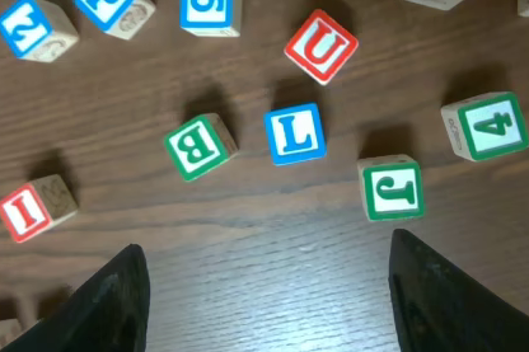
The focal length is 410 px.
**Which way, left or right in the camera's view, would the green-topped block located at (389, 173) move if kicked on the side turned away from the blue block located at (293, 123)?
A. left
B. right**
A. left

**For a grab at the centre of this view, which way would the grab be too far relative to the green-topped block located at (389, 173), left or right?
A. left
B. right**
A. left

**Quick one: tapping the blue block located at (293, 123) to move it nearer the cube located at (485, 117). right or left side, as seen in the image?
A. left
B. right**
A. left

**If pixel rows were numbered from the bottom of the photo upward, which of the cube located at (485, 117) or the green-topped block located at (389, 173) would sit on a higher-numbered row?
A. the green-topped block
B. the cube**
B. the cube

